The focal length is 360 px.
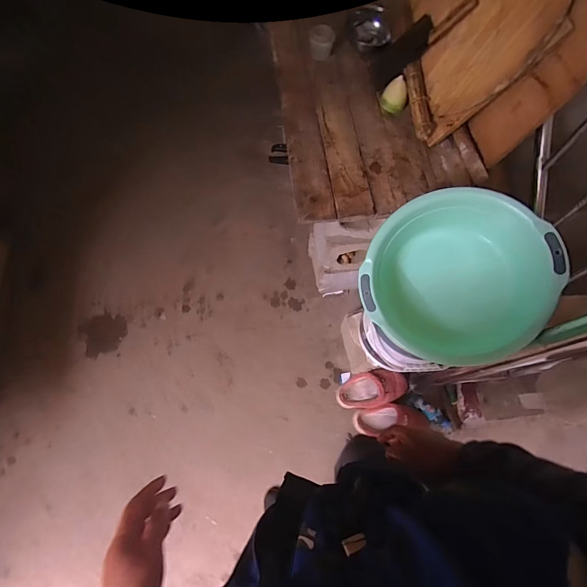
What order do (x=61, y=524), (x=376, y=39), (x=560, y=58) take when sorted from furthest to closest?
(x=61, y=524)
(x=376, y=39)
(x=560, y=58)

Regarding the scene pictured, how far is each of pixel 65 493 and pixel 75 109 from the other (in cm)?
175.7

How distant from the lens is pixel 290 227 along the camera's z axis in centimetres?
160.0

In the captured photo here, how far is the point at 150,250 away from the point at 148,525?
1.319m

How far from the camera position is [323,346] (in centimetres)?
139.8

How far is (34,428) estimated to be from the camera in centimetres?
127.3

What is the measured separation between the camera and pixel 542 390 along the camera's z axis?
2.229 ft

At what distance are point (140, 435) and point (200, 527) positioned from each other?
0.370m

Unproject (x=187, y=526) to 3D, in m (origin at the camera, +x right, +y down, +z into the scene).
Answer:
(-0.345, 0.753, 1.163)

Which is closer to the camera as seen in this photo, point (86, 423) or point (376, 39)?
point (376, 39)

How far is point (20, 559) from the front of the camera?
114.4 cm

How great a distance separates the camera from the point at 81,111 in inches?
71.63

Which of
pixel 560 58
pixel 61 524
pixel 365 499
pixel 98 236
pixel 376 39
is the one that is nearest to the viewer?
pixel 365 499

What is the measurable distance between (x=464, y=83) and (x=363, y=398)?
1011 millimetres

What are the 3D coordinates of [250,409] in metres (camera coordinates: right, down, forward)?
(-0.159, 0.426, 1.313)

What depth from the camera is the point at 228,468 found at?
1.230 metres

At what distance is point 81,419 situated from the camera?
4.217 ft

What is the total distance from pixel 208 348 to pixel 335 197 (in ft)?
2.610

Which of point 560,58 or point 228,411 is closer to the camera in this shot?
point 560,58

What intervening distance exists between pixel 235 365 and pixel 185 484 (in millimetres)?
426

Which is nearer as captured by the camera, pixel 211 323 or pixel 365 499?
pixel 365 499

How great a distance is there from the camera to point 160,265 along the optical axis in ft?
4.951

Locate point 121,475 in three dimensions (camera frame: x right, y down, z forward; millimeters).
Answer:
(-595, 629, 1241)
